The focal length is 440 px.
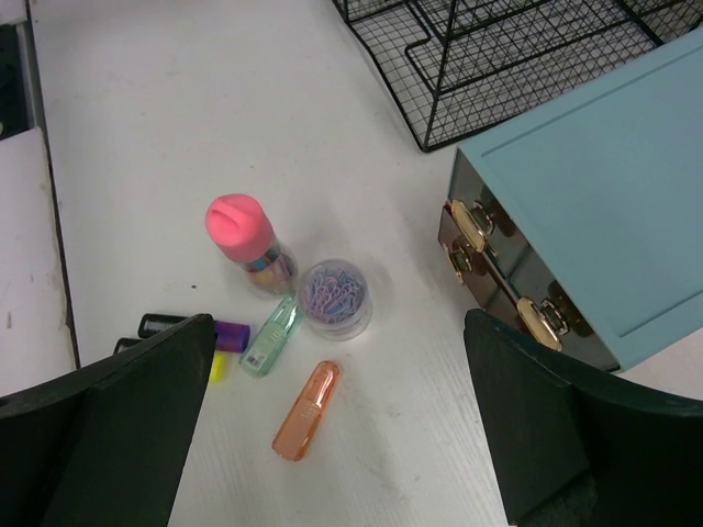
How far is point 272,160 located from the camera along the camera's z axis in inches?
18.45

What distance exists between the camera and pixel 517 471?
103 mm

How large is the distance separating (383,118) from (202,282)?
0.260m

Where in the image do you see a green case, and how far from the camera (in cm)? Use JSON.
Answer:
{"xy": [271, 335], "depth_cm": 38.6}

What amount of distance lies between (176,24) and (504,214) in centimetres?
52.3

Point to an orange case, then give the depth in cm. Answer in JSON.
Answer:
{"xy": [309, 410], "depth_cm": 36.0}

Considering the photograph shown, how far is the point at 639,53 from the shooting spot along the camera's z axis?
473 mm

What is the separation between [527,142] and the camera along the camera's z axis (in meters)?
0.277

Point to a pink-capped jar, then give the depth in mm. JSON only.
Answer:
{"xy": [240, 225], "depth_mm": 296}

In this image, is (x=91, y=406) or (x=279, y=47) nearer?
(x=91, y=406)

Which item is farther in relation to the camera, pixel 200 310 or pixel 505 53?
pixel 505 53

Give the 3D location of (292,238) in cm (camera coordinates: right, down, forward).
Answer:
(-6.0, -2.8, 43.2)

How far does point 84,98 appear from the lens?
528 mm

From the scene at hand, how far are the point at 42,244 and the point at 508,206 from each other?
46.5 centimetres

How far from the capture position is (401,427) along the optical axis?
0.360m

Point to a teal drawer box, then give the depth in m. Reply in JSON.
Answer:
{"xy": [593, 220], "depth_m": 0.255}

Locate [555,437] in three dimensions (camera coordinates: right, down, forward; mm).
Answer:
(39, 33, 83)

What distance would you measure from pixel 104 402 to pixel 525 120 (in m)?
0.283

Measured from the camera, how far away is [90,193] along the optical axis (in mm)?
475

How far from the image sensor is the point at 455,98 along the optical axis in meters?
0.477

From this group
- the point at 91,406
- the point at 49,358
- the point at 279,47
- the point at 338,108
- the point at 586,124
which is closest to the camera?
the point at 91,406
